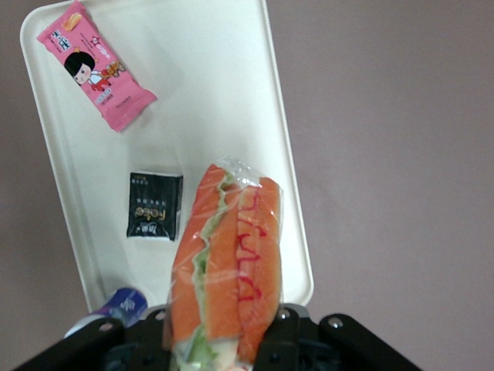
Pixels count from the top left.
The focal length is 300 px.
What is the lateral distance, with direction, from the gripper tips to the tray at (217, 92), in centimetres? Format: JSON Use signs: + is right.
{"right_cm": -2.8}
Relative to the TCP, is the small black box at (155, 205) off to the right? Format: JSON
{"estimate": false}
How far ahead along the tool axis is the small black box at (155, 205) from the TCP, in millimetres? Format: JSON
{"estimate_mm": 161}
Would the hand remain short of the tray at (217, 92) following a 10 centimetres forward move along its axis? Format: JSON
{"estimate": true}
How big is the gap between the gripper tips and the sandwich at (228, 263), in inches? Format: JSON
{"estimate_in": 2.0}
